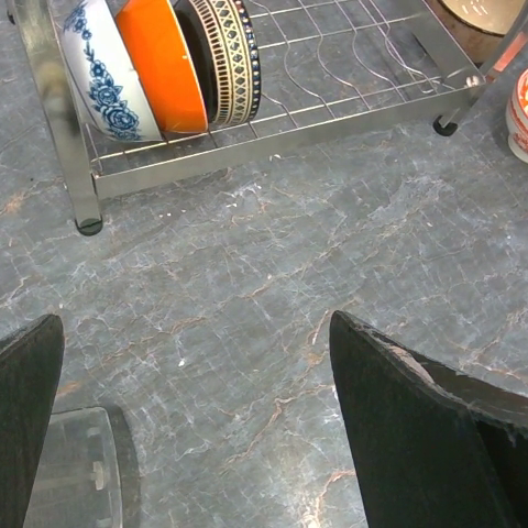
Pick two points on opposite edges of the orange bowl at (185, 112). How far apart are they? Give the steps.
True size ≈ 3.8 cm
Edge pixels: (139, 76), (190, 56)
Apparent size = √((190 − 139)² + (76 − 56)²) = 55 px
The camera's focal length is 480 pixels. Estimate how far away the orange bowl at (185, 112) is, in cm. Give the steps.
Depth = focal length × true size ÷ apparent size = 480 × 3.8 ÷ 55 = 33.2 cm
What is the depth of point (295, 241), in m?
0.425
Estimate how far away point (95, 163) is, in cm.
43.2
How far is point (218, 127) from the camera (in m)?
0.393
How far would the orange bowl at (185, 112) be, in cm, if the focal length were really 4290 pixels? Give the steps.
Depth = focal length × true size ÷ apparent size = 4290 × 3.8 ÷ 55 = 296.4 cm
